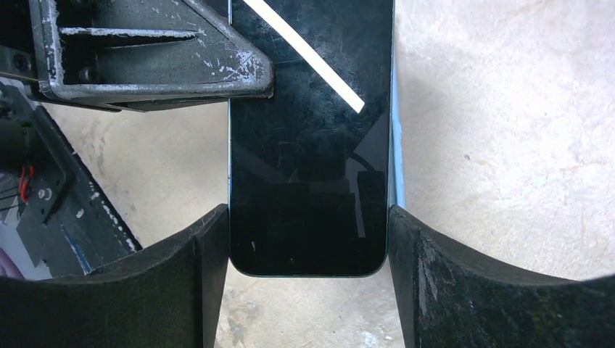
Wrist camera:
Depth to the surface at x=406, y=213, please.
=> About 12.9 centimetres from the camera.
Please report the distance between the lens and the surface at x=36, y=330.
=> 4.6 centimetres.
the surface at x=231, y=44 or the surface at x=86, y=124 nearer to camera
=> The surface at x=231, y=44.
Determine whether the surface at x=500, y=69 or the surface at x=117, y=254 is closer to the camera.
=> The nearer one is the surface at x=500, y=69.
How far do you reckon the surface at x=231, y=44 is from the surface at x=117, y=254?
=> I get 26.0 centimetres.
